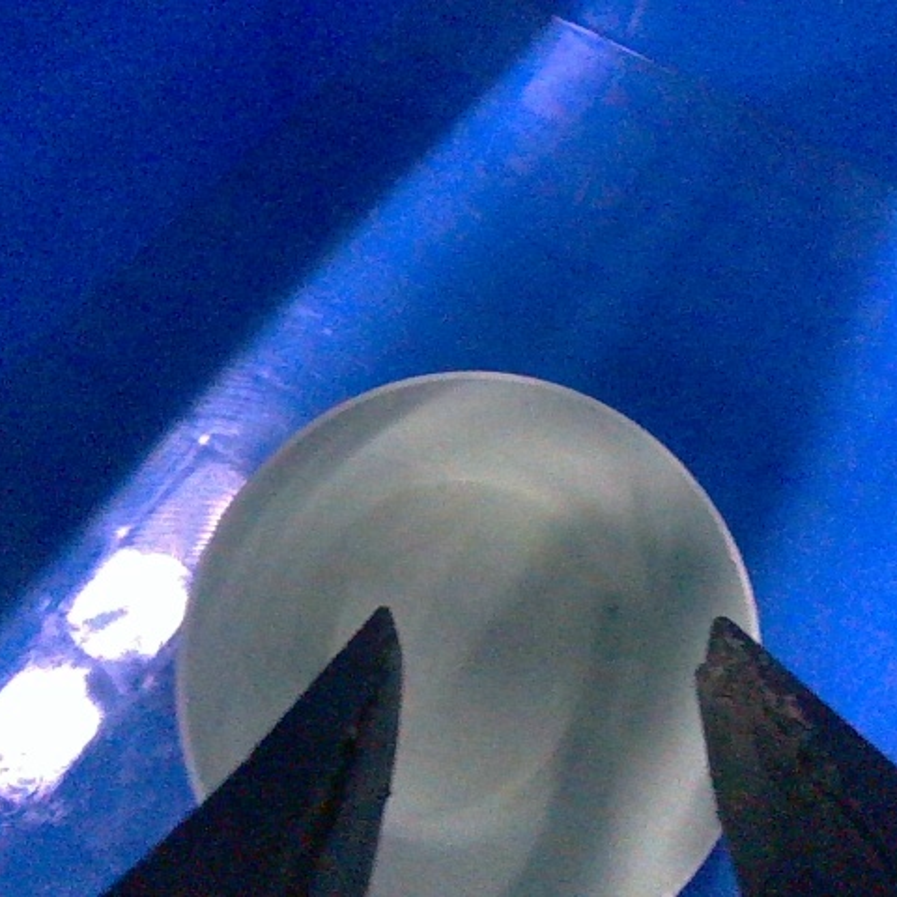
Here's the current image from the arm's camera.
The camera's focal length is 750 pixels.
Input: Give the along-axis distance from the fingertip plane to the bowl seen at (453, 619). Measure in m.
Output: 0.072 m
Input: Left or right: which way must the jaws travel to line up with the bowl seen at (453, 619)?
Output: left
